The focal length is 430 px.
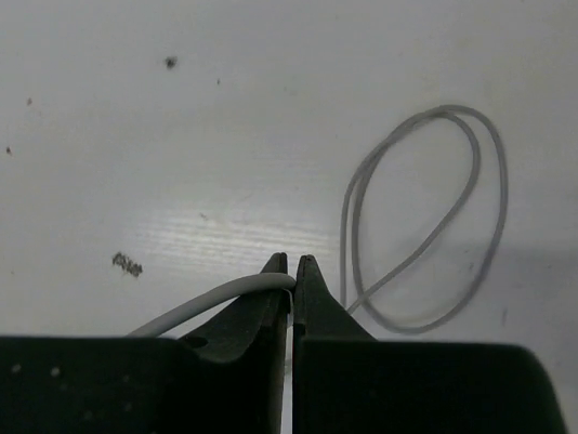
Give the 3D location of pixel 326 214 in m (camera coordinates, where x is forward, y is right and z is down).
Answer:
(0.308, 0.027, -0.002)

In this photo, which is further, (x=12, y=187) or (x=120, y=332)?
(x=12, y=187)

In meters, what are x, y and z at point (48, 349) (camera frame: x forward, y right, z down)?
(0.034, -0.019, 0.010)

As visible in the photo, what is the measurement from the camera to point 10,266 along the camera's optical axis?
38.2 cm

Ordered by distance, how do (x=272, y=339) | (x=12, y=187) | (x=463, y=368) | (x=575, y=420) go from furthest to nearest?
1. (x=12, y=187)
2. (x=575, y=420)
3. (x=272, y=339)
4. (x=463, y=368)

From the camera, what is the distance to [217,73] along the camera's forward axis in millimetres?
337

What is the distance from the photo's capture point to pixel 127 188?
1.162 ft

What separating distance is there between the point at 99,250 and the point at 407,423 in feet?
1.21

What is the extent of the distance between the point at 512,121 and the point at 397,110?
0.08m

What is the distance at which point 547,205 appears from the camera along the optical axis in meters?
0.27

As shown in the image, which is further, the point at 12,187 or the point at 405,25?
the point at 12,187

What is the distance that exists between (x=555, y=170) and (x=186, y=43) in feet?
0.96

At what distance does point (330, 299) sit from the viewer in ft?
0.33

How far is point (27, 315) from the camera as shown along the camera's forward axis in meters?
0.37

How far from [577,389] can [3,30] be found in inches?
21.39

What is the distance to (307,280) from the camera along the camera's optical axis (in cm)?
11.3

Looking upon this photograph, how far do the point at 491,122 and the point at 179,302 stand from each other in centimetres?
26.5

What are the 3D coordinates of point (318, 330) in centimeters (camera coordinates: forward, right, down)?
(8.1, 0.6, 2.2)

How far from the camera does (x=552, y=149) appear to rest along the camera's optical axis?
269mm

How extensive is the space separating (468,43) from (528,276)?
16.4cm

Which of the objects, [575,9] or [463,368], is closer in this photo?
[463,368]

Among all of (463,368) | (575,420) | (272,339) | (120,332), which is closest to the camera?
(463,368)

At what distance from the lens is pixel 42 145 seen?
1.243ft
